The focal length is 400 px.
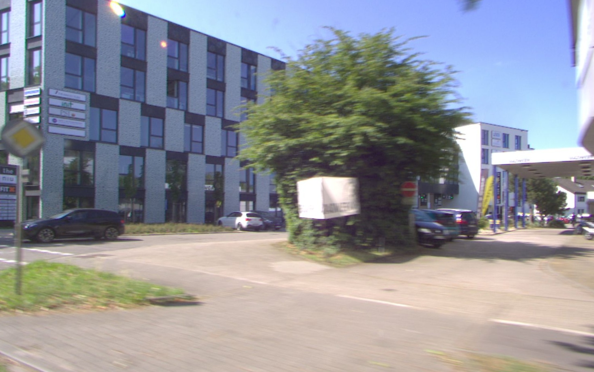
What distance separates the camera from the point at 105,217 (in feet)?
62.3

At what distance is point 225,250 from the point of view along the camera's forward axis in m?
14.1

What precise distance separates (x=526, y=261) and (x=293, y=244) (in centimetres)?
829

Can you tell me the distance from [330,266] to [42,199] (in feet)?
92.0

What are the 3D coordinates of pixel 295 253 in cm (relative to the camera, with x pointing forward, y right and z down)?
(1330, -2, 216)

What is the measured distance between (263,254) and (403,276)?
206 inches

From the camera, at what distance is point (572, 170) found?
2897cm

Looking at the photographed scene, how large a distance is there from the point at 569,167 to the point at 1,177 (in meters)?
37.1

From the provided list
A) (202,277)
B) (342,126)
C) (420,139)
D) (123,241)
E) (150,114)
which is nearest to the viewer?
(202,277)

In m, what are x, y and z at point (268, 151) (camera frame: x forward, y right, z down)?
(15.57, -1.09, -1.30)

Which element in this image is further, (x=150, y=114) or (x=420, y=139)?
(x=150, y=114)

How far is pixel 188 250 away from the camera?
46.4 feet

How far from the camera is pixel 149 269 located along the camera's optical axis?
31.8ft

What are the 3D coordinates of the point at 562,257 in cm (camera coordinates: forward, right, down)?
(1281, 882, 226)

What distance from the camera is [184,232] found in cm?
2536

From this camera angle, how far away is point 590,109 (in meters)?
11.4

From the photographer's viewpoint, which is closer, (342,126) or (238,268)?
(238,268)

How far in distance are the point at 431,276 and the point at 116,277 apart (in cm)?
688

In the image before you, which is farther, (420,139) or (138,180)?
(138,180)

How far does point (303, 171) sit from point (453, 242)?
9653 millimetres

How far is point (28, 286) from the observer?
23.2ft

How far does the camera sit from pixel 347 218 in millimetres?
14951

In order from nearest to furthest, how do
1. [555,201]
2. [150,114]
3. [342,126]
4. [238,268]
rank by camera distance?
[238,268] → [342,126] → [150,114] → [555,201]
